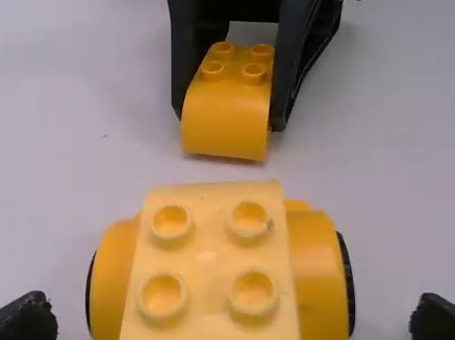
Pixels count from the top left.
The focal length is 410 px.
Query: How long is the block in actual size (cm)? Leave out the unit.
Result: 4.8
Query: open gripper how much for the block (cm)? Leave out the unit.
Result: 3.1
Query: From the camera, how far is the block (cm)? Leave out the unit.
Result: 14.8
